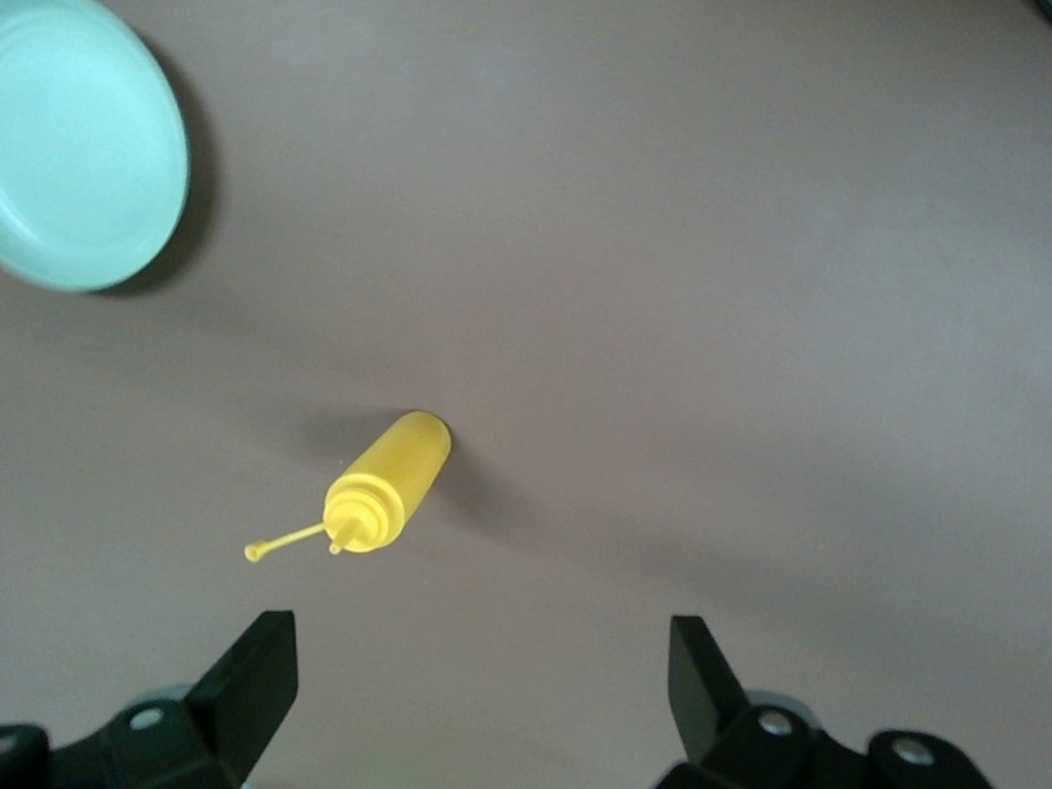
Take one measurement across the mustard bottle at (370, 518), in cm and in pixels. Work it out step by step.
Real span ≈ 4.8 cm
Opposite edges: (336, 478), (391, 543)
Apparent span = √((391 − 336)² + (543 − 478)²) = 85 px
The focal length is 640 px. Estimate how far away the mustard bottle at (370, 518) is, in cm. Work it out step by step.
Depth = focal length × real span ÷ apparent span = 640 × 4.8 ÷ 85 = 36.1 cm
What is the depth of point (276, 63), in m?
0.441
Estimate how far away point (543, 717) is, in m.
0.552
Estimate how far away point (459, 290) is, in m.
0.467
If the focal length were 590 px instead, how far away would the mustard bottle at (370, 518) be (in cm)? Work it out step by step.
Depth = focal length × real span ÷ apparent span = 590 × 4.8 ÷ 85 = 33.3 cm
